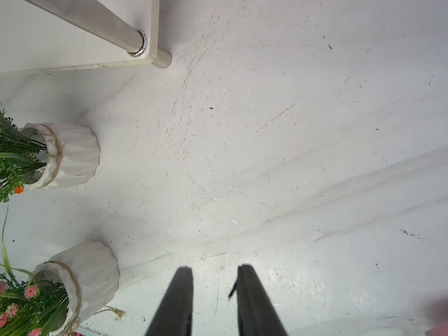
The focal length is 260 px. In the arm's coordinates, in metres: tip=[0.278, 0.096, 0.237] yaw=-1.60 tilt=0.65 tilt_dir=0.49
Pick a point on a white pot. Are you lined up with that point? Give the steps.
White pot: at (83, 267)
Going straight down, the gripper lands at: (280, 198)
Gap right in the image ≈ -0.250 m
Gap up in the image ≈ -0.091 m
Image right, in the arm's axes = (cos(yaw), sin(yaw)) = (cos(-1.60), sin(-1.60)) = (-0.029, -1.000)
Image up, in the arm's axes = (-sin(yaw), cos(yaw)) = (1.000, -0.029)
Move = gap right × image right + gap up × image up = -0.250 × (-0.029, -1.000) + (-0.091) × (1.000, -0.029) = (-0.084, 0.253) m
New position = tip + move = (0.278, 0.096) + (-0.084, 0.253) = (0.194, 0.349) m
Length of the move = √((-0.084)² + 0.253²) = 0.267 m
Lined up (within 0.02 m)? 0.267 ≥ 0.02, so no
